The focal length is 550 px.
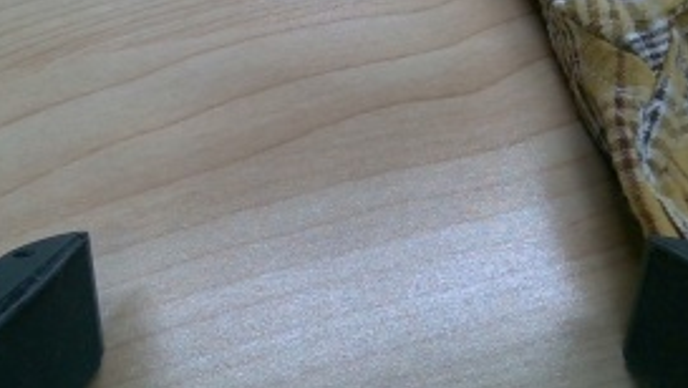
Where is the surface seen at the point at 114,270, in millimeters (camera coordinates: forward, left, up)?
(100, 43, -14)

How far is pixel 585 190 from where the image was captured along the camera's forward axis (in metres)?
0.113

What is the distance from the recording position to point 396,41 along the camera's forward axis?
0.429 feet

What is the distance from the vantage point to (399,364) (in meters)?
0.094

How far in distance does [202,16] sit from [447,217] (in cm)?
7.6

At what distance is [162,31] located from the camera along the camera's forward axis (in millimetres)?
130

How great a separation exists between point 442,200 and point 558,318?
3.0 centimetres

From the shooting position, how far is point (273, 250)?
103 millimetres

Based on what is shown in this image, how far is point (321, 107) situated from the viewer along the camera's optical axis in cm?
12.1

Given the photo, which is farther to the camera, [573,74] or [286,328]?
[573,74]

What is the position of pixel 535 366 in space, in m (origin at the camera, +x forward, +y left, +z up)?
(0.095, -0.033, -0.030)

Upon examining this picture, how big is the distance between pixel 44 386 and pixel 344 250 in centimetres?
5.5

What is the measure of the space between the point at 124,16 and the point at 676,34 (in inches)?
4.71

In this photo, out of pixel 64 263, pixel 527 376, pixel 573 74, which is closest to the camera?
pixel 64 263

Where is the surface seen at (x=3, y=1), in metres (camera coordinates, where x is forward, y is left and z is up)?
(0.133, 0.085, 0.048)

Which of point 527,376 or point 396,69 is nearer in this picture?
point 527,376

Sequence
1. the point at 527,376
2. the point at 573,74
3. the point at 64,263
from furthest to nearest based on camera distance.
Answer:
the point at 573,74
the point at 527,376
the point at 64,263

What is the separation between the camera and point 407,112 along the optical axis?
0.396 feet

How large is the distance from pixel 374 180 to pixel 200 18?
0.198ft

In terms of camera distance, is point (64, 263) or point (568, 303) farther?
point (568, 303)

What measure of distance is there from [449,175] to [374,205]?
1.7cm

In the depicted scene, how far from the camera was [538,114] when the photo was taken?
0.122m

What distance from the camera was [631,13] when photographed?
0.111 metres
